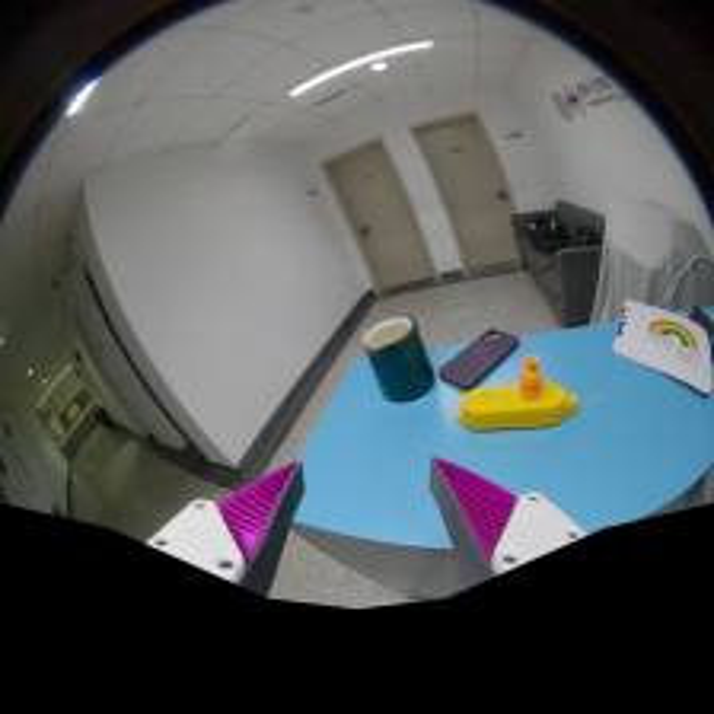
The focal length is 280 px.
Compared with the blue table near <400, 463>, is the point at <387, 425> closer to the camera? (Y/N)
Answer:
N.
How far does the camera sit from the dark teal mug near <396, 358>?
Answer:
42.8cm.
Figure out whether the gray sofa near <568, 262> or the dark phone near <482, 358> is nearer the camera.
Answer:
The dark phone.
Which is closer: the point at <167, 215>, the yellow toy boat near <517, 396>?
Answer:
The yellow toy boat near <517, 396>.
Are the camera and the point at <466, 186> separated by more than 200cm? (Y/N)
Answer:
Y.
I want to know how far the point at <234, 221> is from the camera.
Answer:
193.3cm.
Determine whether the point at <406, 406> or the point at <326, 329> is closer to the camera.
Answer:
The point at <406, 406>.
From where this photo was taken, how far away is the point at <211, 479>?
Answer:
172.0cm.
